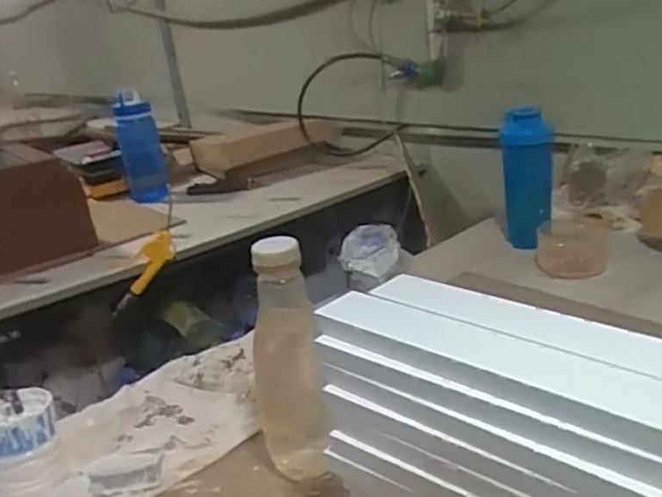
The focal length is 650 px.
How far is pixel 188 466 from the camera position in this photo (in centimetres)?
66.3

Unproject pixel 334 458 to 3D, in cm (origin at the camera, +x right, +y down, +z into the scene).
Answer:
(0.3, 14.5, 45.0)

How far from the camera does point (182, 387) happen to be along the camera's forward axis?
0.821 metres

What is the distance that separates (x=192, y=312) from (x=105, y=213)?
527 millimetres

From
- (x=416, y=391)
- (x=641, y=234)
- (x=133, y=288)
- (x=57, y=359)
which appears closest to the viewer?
(x=416, y=391)

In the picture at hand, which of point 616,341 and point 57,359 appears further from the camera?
point 57,359

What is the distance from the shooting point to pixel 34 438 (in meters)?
0.640

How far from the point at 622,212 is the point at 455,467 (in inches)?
35.56

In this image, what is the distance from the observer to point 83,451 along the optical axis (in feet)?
2.357

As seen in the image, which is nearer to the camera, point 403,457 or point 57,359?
point 403,457

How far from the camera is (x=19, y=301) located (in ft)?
4.535

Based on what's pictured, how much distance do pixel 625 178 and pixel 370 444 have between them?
94.4cm

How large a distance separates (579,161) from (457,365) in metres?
1.006

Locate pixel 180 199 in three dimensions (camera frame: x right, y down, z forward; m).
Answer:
(-0.479, -0.157, 2.110)

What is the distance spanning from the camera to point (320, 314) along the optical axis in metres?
0.452

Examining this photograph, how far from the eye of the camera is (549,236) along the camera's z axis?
1.009 m

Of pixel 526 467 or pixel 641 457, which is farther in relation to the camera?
pixel 526 467

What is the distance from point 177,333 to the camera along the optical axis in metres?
1.747

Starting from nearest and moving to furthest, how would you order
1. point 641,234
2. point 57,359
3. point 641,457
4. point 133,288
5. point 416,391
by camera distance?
point 641,457 < point 416,391 < point 641,234 < point 133,288 < point 57,359

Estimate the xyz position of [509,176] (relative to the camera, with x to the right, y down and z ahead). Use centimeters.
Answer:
(30.8, -12.3, 109.9)

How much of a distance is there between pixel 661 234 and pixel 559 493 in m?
0.848

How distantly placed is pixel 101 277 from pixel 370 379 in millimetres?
1143

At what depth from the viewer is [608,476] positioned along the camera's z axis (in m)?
0.306
